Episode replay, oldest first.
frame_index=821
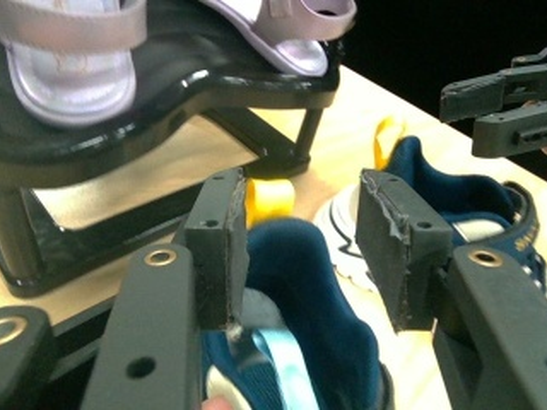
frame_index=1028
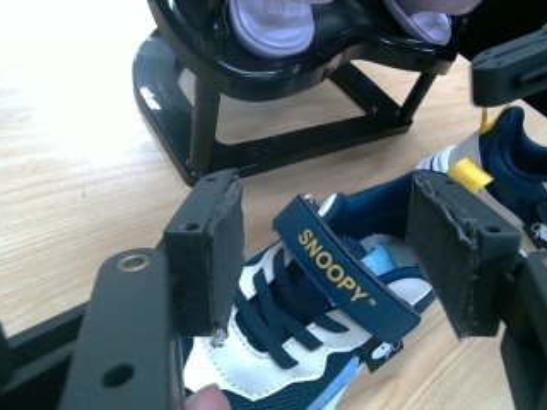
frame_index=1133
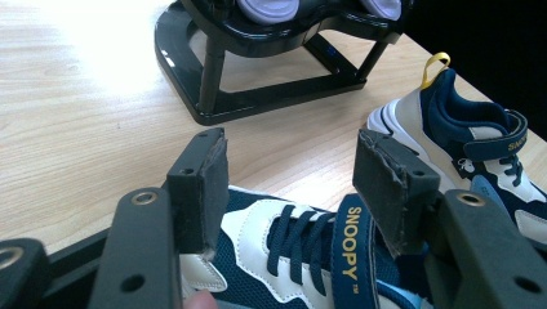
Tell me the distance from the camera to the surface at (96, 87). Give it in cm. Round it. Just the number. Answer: 27
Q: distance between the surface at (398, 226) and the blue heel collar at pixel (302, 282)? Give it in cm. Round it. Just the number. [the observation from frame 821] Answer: 10
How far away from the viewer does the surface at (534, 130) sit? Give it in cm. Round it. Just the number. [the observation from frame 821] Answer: 19
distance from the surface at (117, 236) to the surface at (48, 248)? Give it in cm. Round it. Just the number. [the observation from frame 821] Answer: 4
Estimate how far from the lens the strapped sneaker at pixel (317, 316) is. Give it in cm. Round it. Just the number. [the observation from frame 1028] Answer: 17
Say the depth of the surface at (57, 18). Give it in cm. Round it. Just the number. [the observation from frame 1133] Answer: 32
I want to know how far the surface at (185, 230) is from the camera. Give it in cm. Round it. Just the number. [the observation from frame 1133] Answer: 8
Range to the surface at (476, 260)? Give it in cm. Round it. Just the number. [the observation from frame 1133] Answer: 5
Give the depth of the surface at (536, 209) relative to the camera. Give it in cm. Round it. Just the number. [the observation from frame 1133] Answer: 28
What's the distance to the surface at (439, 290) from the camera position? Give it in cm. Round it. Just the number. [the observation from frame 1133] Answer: 7
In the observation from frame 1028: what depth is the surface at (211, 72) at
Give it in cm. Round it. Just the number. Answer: 22
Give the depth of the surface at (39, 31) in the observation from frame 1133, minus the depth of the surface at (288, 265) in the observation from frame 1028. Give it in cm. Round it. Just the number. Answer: 11
